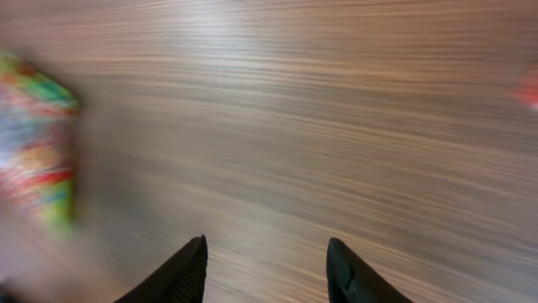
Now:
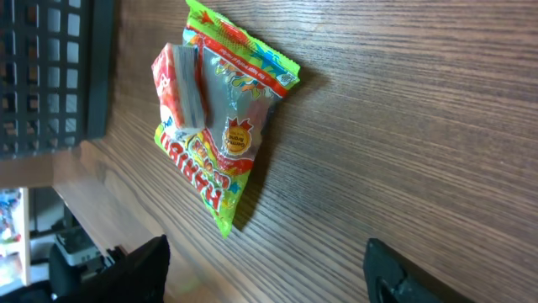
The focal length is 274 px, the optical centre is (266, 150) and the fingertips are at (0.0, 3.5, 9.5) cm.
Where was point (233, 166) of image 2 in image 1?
[46, 179]
